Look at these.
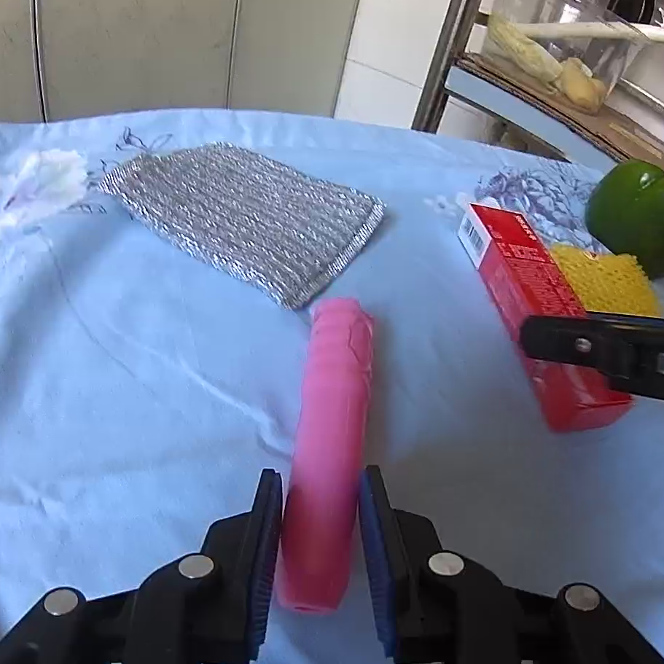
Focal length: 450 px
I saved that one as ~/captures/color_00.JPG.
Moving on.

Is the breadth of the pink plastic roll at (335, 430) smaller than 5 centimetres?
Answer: Yes.
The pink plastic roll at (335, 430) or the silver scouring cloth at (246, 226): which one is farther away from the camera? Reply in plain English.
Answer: The silver scouring cloth.
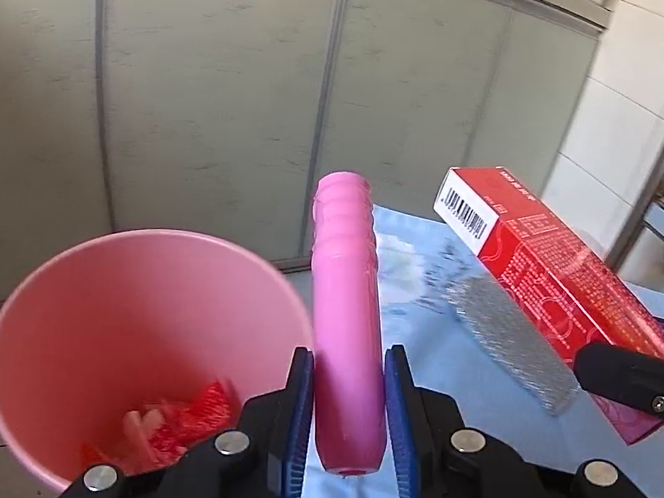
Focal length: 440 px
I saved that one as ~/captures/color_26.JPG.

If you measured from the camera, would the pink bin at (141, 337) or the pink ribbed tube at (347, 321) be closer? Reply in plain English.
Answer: The pink ribbed tube, it seems.
